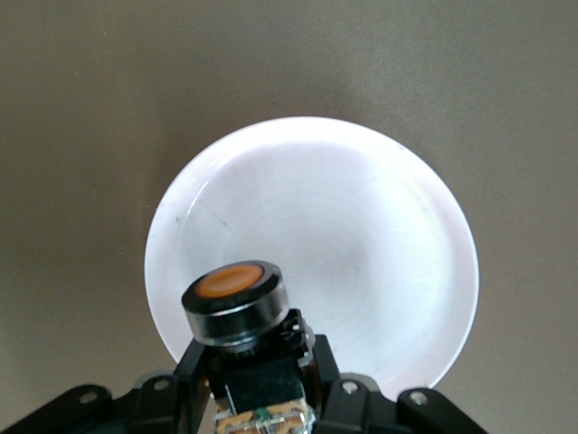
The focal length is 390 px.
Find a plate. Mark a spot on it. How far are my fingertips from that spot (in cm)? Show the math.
Where the fingertips would meet: at (264, 356), depth: about 16.4 cm
Plate: at (324, 198), depth: about 22.0 cm
Ahead = object depth - fingertip depth = 22.0 - 16.4 = 5.6 cm
Right of the fingertips: about 3.0 cm
Down from the fingertips: about -6.9 cm
Total distance = sqrt(ahead^2 + right^2 + down^2) = sqrt(5.6^2 + 3.0^2 + (-6.9)^2) = 9.4 cm
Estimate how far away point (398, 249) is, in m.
0.221
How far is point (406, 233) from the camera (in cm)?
21.8
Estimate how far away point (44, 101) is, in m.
0.229
